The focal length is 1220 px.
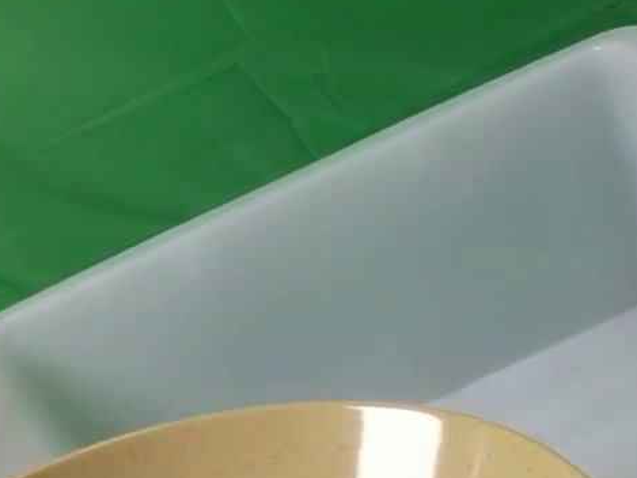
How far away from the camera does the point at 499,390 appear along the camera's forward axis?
67.2 centimetres

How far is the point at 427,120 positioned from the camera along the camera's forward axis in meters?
0.655

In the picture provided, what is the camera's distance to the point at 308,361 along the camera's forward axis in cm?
68.3

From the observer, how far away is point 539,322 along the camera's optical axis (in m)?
0.679

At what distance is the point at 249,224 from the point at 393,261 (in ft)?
0.264

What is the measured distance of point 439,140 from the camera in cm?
64.4

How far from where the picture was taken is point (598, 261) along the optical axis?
2.189ft

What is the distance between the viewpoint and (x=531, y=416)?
0.634 metres

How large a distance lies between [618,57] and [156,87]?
0.250 m

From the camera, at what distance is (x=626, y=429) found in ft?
1.932

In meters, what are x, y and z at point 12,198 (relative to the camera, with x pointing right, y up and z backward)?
(-0.172, 0.023, -0.697)

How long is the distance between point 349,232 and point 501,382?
0.119 metres

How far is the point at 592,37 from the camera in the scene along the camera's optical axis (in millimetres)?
653

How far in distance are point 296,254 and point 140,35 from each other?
0.482 feet

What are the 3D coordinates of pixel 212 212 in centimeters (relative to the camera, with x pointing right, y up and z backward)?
(-5.9, 1.5, -69.0)

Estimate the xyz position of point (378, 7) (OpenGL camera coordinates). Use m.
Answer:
(0.033, 0.127, -0.668)

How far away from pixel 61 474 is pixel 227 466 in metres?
0.056

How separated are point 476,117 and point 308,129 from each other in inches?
3.98
